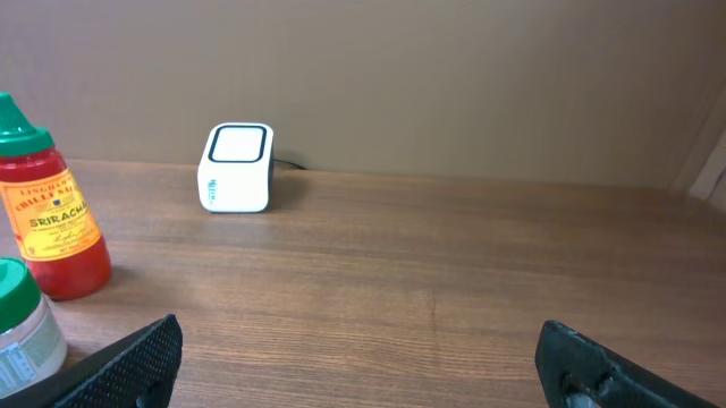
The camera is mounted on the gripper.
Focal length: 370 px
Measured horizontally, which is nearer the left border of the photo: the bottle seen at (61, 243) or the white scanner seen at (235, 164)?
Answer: the bottle
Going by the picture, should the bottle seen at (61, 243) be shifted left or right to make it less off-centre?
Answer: right
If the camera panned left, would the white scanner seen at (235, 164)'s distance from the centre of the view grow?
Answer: no
